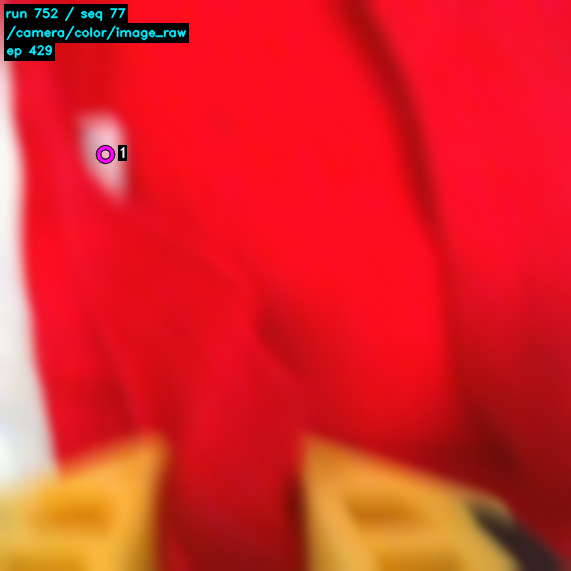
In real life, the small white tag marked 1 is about 1.8cm long.
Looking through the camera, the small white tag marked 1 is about 11.5cm away.
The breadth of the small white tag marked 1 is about 1.1cm.
